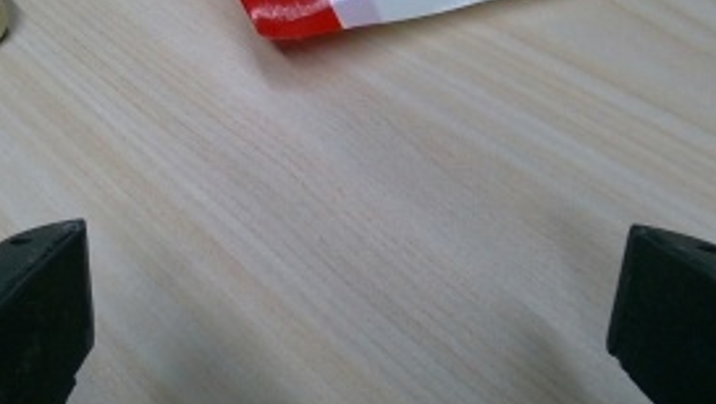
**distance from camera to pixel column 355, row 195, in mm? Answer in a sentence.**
Along the camera's viewing axis, pixel column 355, row 195 is 128 mm out.

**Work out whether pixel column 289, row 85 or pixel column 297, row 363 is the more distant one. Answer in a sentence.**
Between pixel column 297, row 363 and pixel column 289, row 85, the one that lies farther from the camera is pixel column 289, row 85.

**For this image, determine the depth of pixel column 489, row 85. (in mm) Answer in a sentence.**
Pixel column 489, row 85 has a depth from the camera of 144 mm.

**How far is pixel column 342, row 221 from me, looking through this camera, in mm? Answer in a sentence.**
From the viewpoint of this photo, pixel column 342, row 221 is 125 mm away.

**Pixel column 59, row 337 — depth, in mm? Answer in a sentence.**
Relative to the camera, pixel column 59, row 337 sits at a depth of 71 mm.

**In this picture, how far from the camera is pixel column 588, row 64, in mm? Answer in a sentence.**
Measured from the camera, pixel column 588, row 64 is 148 mm away.

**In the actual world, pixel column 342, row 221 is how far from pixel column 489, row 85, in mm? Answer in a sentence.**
Between pixel column 342, row 221 and pixel column 489, row 85, the distance is 52 mm.

